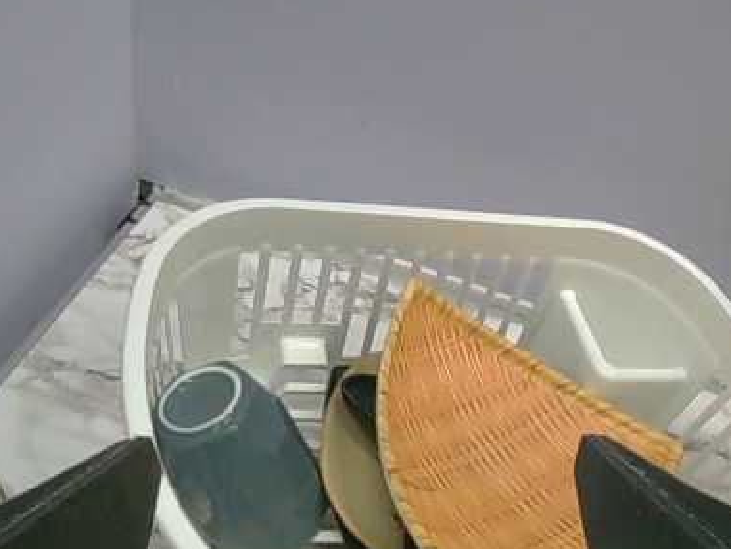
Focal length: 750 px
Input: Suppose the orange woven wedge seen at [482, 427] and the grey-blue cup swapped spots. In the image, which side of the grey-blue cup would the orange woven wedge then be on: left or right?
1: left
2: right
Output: 1
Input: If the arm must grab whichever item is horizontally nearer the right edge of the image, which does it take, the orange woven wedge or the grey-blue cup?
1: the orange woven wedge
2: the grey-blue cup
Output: 1
